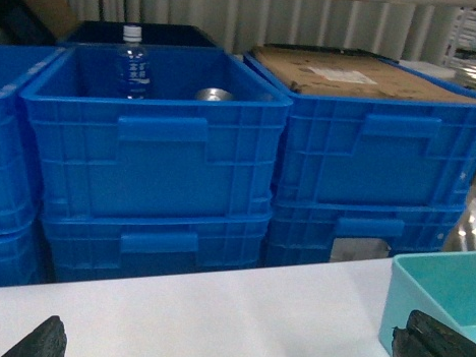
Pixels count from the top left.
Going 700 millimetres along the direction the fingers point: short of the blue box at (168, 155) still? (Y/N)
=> N.
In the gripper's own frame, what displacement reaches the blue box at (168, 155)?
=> Left 4.4 centimetres, then down 10.8 centimetres, then forward 40.5 centimetres.
